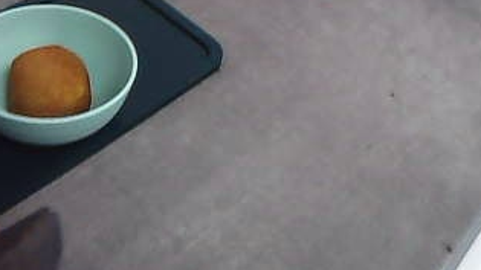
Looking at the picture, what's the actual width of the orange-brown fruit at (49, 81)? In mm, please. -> 57
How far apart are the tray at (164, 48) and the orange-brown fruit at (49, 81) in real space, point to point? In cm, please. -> 13.0
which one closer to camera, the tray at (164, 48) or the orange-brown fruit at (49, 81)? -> orange-brown fruit
